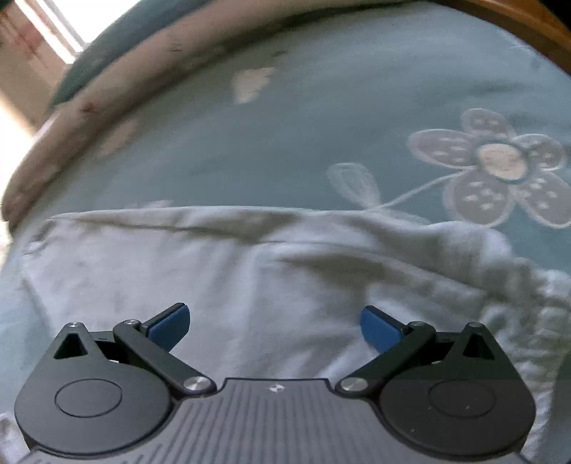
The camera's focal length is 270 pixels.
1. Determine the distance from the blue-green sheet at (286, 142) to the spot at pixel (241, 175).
About 5.4 centimeters
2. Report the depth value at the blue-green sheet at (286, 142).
About 24.7 centimeters
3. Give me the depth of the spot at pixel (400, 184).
About 17.9 centimeters
